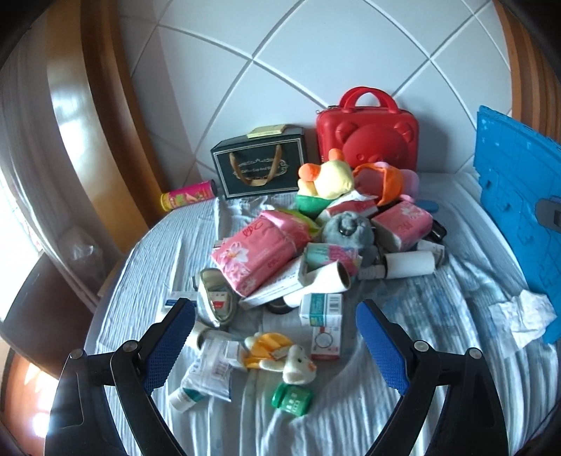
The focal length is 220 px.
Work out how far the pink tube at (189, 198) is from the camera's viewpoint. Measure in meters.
0.699
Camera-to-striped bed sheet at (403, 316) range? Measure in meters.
0.290
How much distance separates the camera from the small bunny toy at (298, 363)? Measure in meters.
0.239
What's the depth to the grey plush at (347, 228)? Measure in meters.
0.330
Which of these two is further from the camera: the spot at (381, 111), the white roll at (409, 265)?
spot at (381, 111)
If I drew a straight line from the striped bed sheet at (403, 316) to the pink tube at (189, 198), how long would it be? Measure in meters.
0.702
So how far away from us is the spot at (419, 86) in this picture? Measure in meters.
0.459
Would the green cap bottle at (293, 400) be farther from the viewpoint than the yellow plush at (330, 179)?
Nope.
